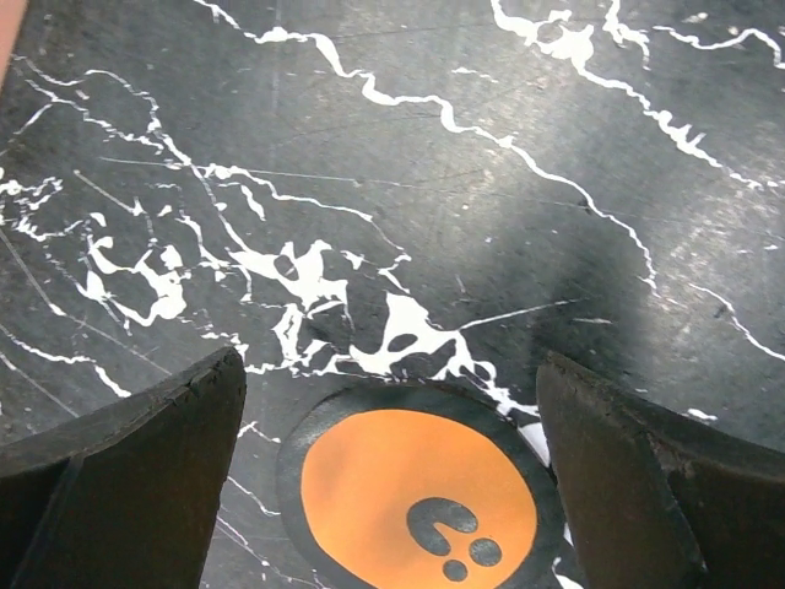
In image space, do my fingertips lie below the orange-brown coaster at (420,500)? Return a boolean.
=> False
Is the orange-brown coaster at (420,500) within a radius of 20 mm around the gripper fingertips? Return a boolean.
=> False
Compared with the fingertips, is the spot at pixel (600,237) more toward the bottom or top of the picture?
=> Top
